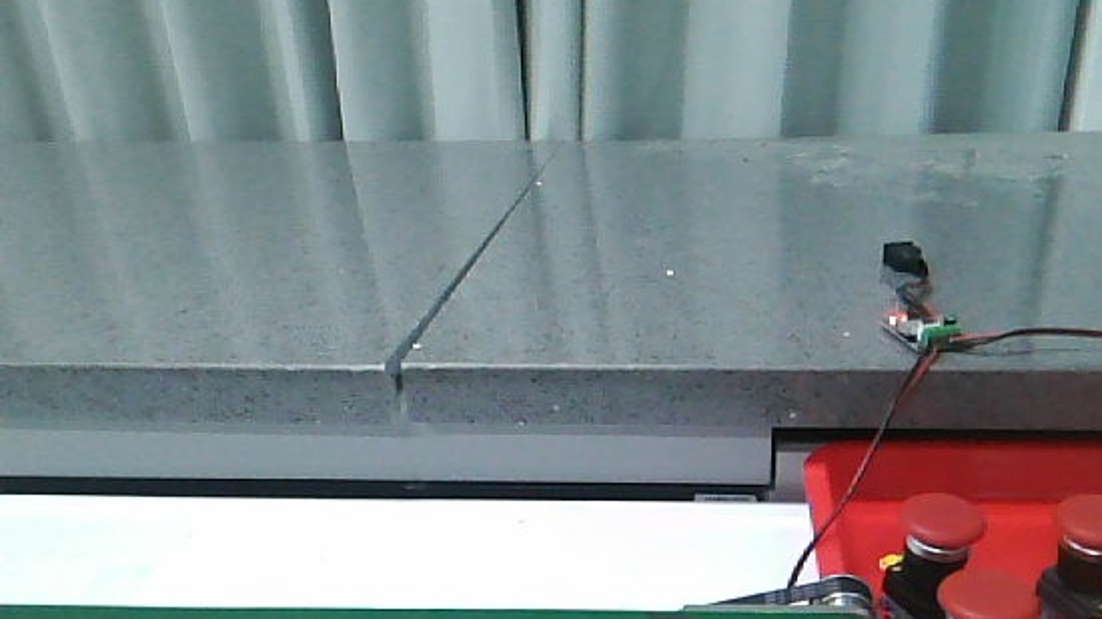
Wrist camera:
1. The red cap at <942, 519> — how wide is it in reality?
36 millimeters
